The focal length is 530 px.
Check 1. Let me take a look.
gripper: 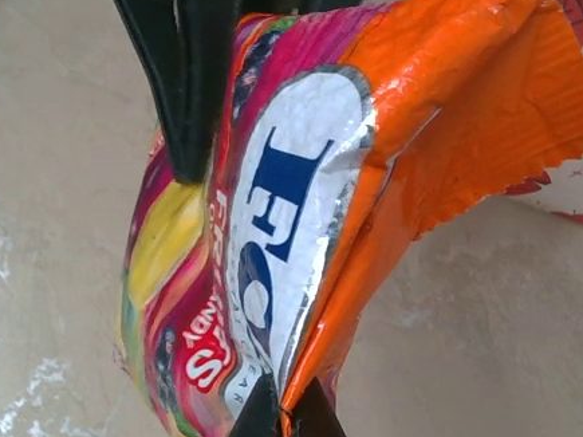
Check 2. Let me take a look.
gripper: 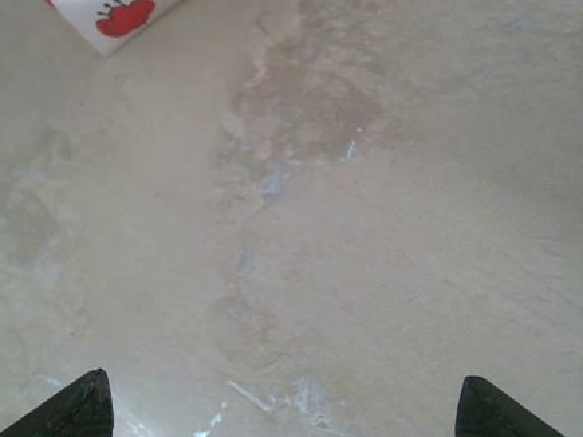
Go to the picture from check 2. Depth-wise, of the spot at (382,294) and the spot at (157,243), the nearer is the spot at (382,294).
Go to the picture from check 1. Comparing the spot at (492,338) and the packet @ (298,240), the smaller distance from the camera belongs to the packet @ (298,240).
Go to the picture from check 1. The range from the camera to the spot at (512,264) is 43 cm.
